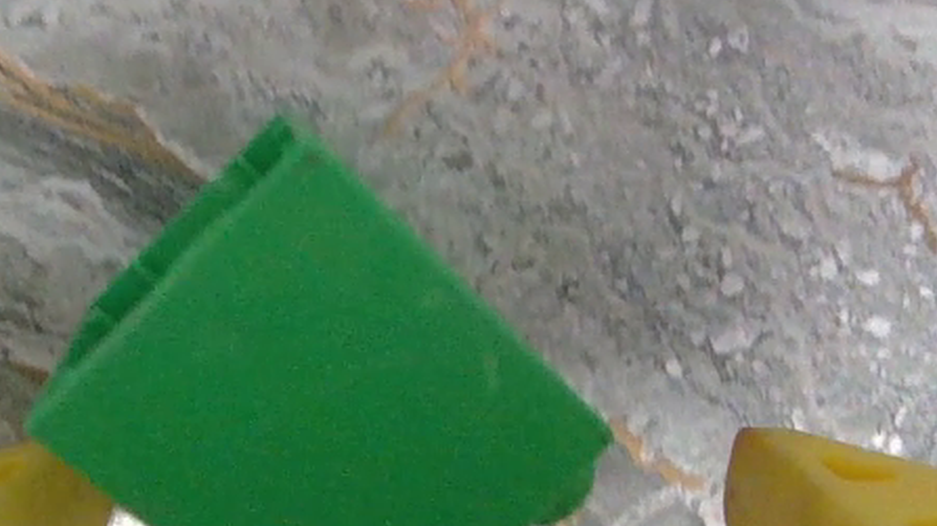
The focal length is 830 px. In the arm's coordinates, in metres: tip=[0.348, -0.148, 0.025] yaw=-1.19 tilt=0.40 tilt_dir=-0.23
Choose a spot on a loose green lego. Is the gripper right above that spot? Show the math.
Loose green lego: pixel (319, 420)
Going straight down, the gripper lands at: (413, 478)
Offset right in the image ≈ -0.013 m
Offset up in the image ≈ 0.017 m
Image right, in the arm's axes = (cos(yaw), sin(yaw)) = (cos(-1.19), sin(-1.19)) = (0.372, -0.928)
Image up, in the arm's axes = (-sin(yaw), cos(yaw)) = (0.928, 0.372)
Move = offset right · image right + offset up · image up = -0.013 · (0.372, -0.928) + 0.017 · (0.928, 0.372) = (0.011, 0.018) m
Target = tip + move = (0.348, -0.148) + (0.011, 0.018) = (0.359, -0.130) m
Distance to move = √(0.011² + 0.018²) = 0.021 m
Lined up (within 0.02 m)? 0.021 ≥ 0.02, so no
